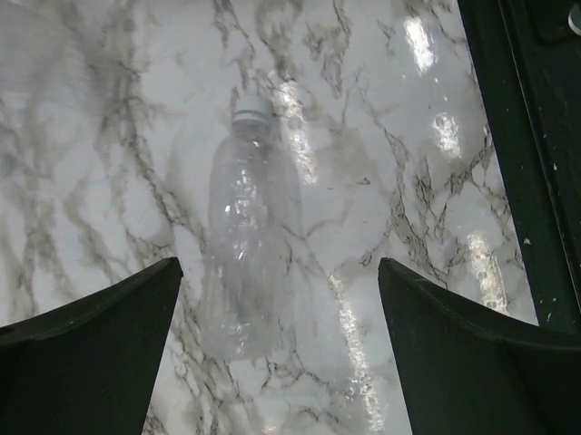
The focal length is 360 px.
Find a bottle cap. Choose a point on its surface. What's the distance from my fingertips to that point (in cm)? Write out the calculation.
Where the fingertips would meet: pixel (277, 266), depth ~ 14.9 cm
Bottle cap: pixel (252, 108), depth ~ 33.3 cm
Forward = object depth - fingertip depth = 33.3 - 14.9 = 18.4 cm
Right of the fingertips ~ -3.1 cm
Down from the fingertips ~ -12.5 cm
Total distance = sqrt(forward**2 + right**2 + down**2) = sqrt(18.4**2 + (-3.1)**2 + (-12.5)**2) = 22.5 cm
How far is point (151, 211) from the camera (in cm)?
36.0
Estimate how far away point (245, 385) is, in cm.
34.1
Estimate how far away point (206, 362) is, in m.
0.349
